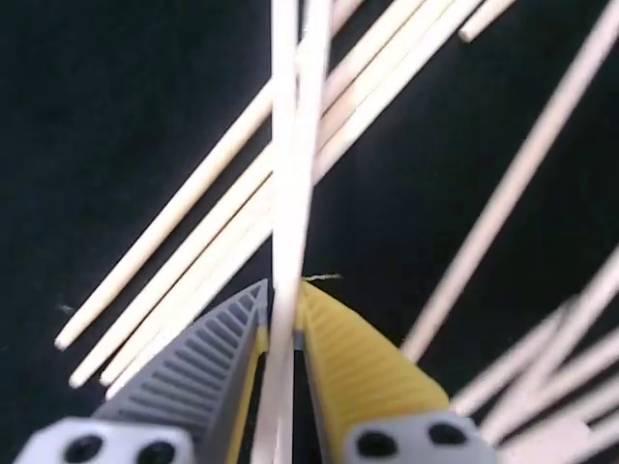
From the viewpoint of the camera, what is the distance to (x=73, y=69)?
119 millimetres

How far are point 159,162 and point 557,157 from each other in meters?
0.116

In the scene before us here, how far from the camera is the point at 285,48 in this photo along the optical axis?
0.375ft

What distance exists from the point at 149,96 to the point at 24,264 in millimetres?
62

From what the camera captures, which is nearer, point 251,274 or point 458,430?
point 458,430

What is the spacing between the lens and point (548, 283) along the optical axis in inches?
5.49

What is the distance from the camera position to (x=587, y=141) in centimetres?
12.9

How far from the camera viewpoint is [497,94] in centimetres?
12.5

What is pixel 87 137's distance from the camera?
12.3 cm

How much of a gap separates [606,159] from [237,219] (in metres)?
0.111

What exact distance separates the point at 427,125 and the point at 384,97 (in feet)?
0.049

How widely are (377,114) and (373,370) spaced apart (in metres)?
0.070

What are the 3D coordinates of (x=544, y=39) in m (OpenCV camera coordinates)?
(0.068, -0.052, 0.122)

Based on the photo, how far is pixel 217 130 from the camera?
0.407 ft

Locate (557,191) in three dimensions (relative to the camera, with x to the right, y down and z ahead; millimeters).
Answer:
(78, -10, 132)

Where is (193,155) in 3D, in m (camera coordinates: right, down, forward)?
(-0.030, -0.020, 0.126)

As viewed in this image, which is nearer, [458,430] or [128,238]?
[458,430]

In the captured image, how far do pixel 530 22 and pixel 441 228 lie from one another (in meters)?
0.061

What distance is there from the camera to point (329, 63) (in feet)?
0.397

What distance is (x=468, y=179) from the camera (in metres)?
0.130
